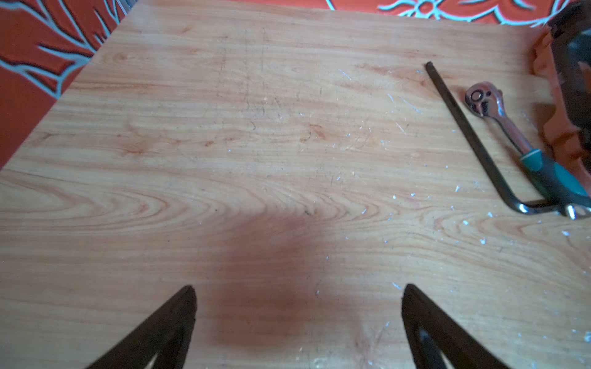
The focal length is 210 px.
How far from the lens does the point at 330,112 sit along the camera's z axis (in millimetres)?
231

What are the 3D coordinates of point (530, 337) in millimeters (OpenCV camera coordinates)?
(163, 105, 145)

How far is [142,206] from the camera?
0.17m

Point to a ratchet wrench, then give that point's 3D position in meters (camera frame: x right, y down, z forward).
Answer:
[512,134], at (0.220, -0.043, 0.212)

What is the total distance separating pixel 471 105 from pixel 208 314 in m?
0.33

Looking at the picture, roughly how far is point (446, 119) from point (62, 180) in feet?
1.26

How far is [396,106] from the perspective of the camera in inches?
9.41

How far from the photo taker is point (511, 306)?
15.2cm

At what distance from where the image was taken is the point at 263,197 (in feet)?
0.60

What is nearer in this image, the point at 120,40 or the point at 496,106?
the point at 496,106

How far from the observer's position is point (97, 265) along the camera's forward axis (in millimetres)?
152

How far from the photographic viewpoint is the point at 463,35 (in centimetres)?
31.7

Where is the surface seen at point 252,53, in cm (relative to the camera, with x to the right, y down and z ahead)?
(-6.1, -15.6, 27.4)

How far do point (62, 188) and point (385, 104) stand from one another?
0.32 meters

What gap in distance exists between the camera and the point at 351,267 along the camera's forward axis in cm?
15.9

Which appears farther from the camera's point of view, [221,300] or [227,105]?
[227,105]

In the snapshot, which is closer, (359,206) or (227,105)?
(359,206)

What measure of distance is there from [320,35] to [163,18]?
0.770 feet
